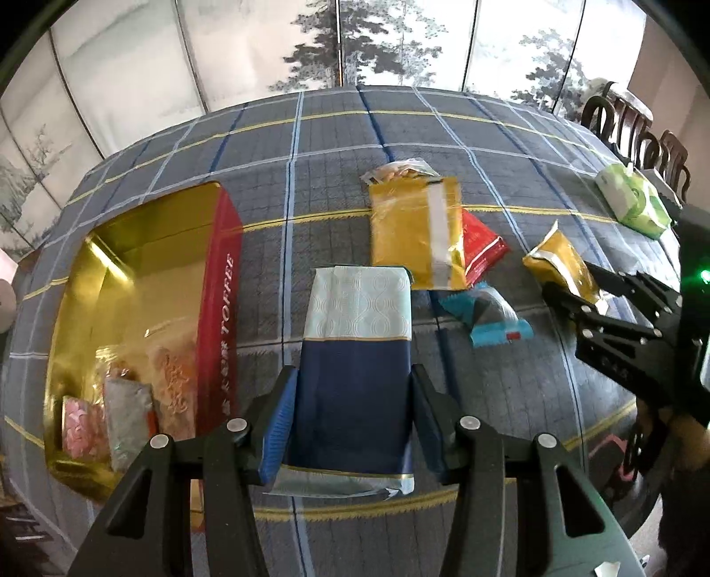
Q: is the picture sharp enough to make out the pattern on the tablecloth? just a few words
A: yes, pattern clearly visible
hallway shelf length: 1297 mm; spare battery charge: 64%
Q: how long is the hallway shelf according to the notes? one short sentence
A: the hallway shelf is 1297 mm long.
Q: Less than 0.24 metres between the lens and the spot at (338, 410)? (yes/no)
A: yes
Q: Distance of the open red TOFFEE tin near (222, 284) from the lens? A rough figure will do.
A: 0.16 metres
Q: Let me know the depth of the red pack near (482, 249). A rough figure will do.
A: 0.19 metres
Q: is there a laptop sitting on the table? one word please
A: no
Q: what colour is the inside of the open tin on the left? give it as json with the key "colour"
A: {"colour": "gold"}
